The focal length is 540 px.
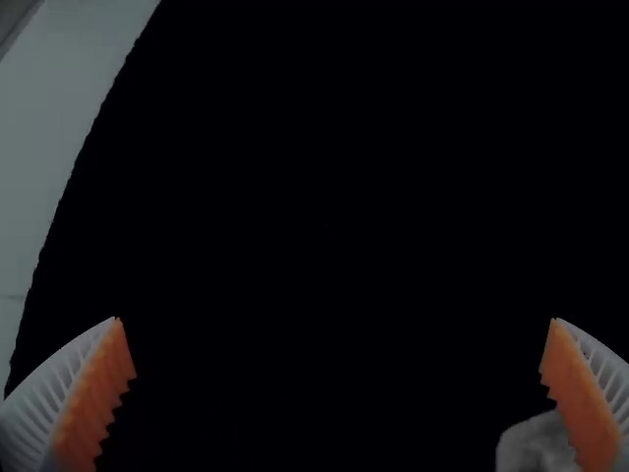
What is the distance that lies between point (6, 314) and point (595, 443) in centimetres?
36.0

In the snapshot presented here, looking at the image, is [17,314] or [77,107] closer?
[17,314]

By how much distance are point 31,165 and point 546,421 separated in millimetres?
416

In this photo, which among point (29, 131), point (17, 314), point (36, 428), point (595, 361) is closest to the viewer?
point (36, 428)

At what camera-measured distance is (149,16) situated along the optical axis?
480 millimetres

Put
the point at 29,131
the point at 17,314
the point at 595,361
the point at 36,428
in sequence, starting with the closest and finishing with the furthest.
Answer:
the point at 36,428, the point at 595,361, the point at 17,314, the point at 29,131

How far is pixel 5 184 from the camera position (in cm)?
36.3

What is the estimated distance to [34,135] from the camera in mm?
391

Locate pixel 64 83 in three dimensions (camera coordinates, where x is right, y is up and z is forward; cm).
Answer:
(-26.4, 15.4, 42.6)

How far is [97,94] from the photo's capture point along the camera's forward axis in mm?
412

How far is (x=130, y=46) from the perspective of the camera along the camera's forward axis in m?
0.449

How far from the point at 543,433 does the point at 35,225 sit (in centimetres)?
36.5

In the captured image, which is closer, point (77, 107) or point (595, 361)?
point (595, 361)

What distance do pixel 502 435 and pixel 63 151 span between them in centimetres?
37.5

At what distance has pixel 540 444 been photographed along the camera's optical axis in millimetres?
251

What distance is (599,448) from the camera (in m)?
0.089

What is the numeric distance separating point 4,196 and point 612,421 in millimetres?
432

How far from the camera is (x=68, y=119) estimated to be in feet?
1.306

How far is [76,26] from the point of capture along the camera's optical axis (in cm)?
48.5

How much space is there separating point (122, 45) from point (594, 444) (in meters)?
0.505

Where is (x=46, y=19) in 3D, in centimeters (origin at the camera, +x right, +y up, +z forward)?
(-36.2, 27.6, 50.6)

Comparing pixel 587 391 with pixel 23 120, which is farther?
pixel 23 120

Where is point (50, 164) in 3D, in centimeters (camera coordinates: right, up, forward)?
(-23.5, 6.5, 37.1)
